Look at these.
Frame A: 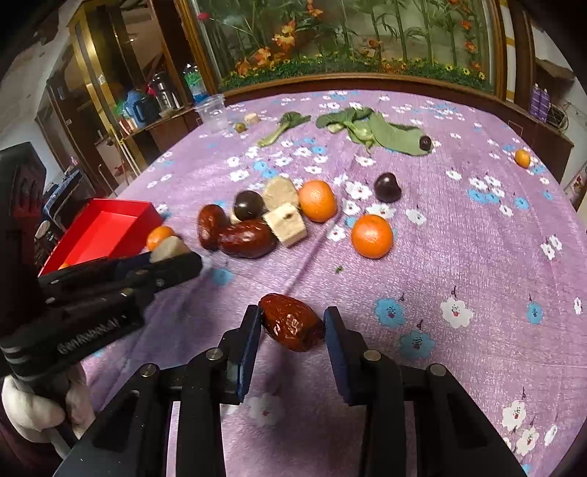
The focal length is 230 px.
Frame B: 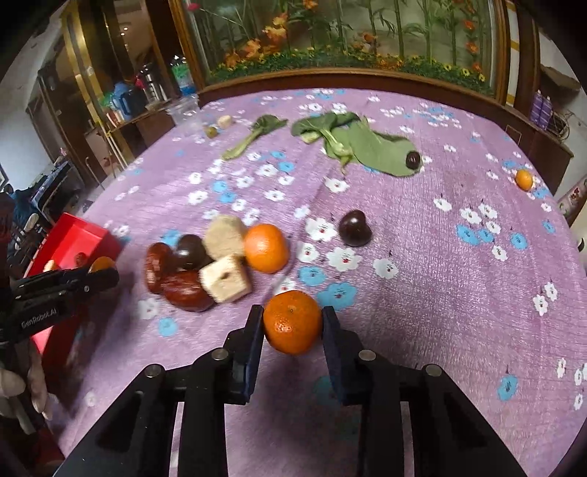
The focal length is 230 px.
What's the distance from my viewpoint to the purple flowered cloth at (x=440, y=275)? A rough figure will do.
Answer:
The camera is 15 centimetres from the purple flowered cloth at (x=440, y=275).
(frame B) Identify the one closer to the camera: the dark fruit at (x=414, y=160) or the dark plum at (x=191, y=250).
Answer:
Looks like the dark plum.
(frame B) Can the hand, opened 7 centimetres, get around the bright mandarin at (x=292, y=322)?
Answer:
yes
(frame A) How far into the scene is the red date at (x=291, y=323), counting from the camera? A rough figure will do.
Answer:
Looks like 11 centimetres.
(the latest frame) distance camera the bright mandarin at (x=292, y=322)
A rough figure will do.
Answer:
Looks like 10 centimetres.
